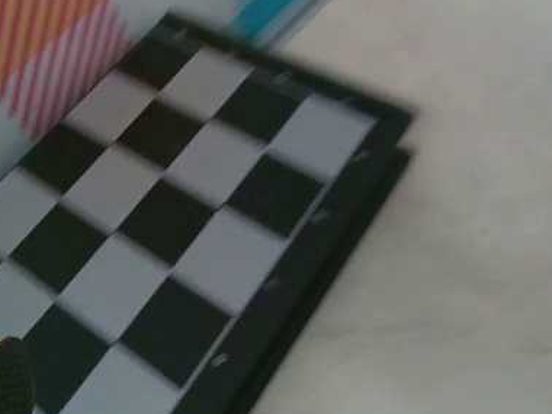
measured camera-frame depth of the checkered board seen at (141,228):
29 centimetres.
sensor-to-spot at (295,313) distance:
29 centimetres.
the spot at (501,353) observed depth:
27 centimetres.
